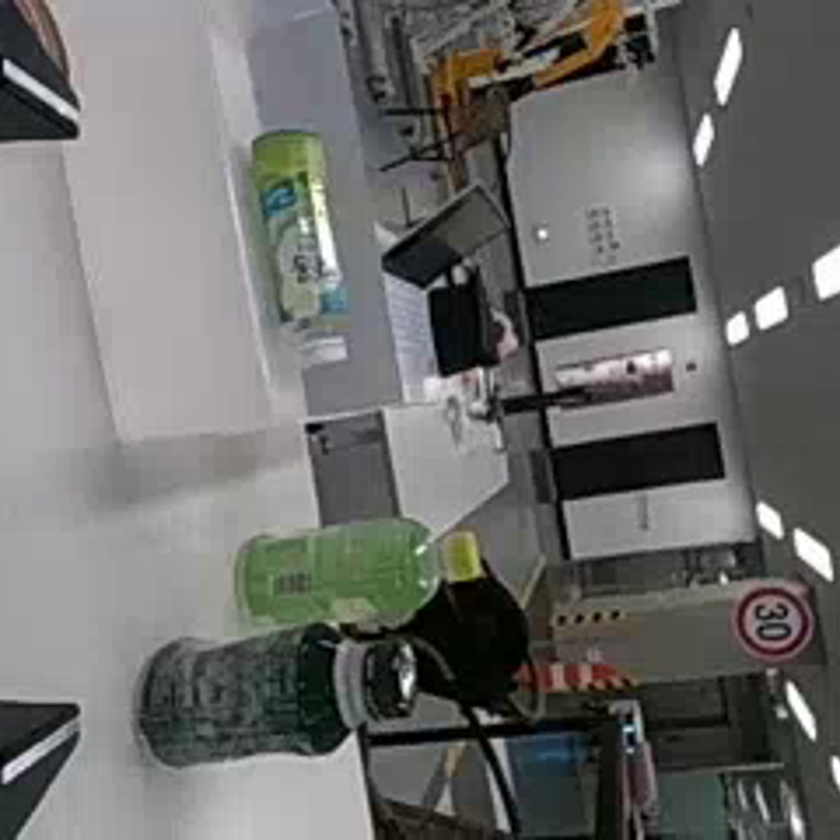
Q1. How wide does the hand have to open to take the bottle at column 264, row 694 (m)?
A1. About 0.055 metres.

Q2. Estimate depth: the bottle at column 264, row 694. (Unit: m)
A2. About 0.365 metres.

